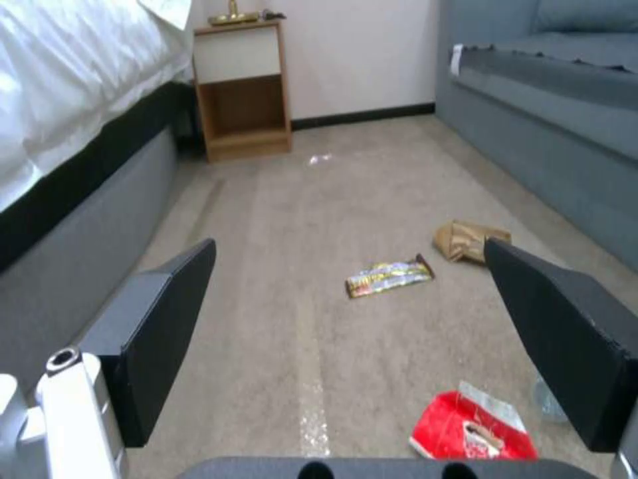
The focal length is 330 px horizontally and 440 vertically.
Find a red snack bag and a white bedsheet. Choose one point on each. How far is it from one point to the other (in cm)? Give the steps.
Red snack bag: at (464, 424), depth: about 44.0 cm
White bedsheet: at (80, 60), depth: about 68.9 cm
Gap in the image plane: about 85.3 cm
Depth gap = 68.9 - 44.0 = 24.9 cm
Straight-line distance = sqrt(gap in the image plane^2 + depth gap^2) = sqrt(85.3^2 + 24.9^2) = 88.9 cm
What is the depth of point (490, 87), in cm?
116.6
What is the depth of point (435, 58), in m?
1.76
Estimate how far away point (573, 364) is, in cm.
8.2
